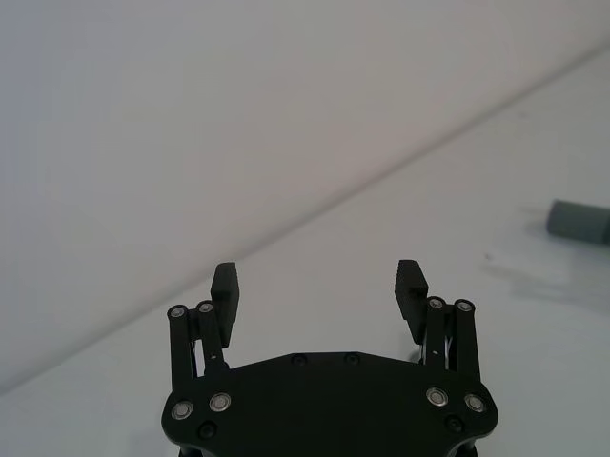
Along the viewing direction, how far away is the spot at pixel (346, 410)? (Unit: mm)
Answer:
94 millimetres.
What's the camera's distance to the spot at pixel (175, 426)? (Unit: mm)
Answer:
92 millimetres.
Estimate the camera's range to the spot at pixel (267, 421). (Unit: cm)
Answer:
9.2 centimetres.
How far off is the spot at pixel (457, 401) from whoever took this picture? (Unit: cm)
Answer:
9.7 centimetres.
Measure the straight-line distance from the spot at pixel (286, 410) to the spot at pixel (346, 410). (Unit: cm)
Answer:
1.5 centimetres.
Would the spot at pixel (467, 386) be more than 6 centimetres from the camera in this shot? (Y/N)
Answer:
Y.
